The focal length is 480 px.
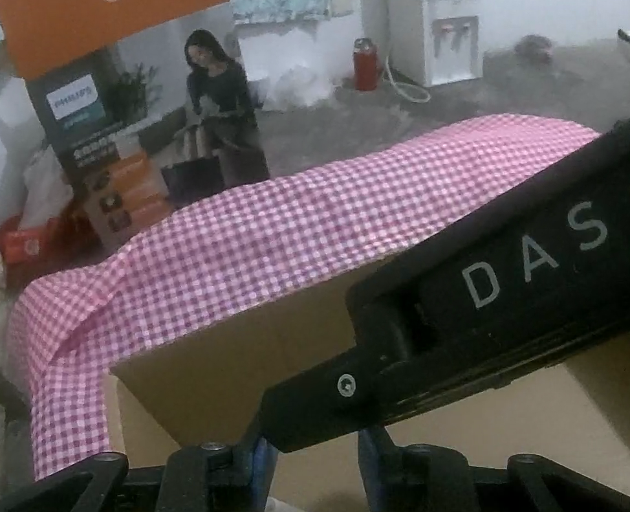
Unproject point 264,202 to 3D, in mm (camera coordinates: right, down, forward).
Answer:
(-38, -41, 372)

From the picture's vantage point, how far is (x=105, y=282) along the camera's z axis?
1.077 feet

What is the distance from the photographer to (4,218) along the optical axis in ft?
3.70

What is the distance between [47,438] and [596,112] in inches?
64.62

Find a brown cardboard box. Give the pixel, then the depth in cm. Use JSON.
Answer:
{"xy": [215, 391], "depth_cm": 19.2}

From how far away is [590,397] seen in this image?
0.780 ft

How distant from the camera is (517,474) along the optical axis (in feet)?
0.27

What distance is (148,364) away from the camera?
0.563 feet

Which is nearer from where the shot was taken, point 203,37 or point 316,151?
point 203,37

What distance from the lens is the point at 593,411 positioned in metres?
0.23

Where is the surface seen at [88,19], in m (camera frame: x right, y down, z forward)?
(-0.390, -0.424, 0.715)

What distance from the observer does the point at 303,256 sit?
0.35 metres

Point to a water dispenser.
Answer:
(438, 2)

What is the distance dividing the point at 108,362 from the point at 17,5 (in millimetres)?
697

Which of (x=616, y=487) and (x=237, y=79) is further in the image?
(x=237, y=79)

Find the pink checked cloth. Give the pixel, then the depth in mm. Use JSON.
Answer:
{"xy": [292, 229], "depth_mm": 357}

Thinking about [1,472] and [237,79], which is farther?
[237,79]

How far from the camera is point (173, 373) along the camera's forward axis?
17.9 centimetres

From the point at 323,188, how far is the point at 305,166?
881mm

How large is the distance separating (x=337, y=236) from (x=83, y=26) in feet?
2.24
